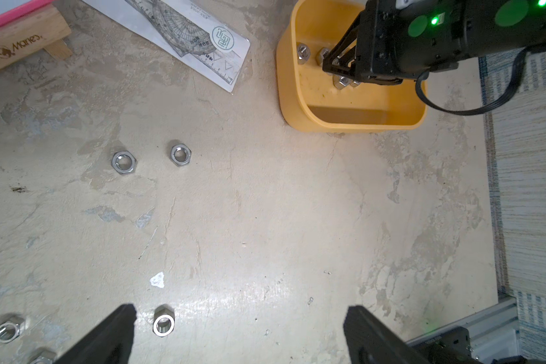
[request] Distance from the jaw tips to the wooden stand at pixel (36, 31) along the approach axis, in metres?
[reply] 0.162 metres
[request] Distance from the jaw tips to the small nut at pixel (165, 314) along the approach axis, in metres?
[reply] 0.105 metres
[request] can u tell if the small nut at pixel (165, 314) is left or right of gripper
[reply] left
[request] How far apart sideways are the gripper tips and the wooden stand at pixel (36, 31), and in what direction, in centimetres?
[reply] left: 17.7 centimetres
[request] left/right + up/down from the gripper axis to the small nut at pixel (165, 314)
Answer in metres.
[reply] left: 0.091 metres and down: 0.146 metres
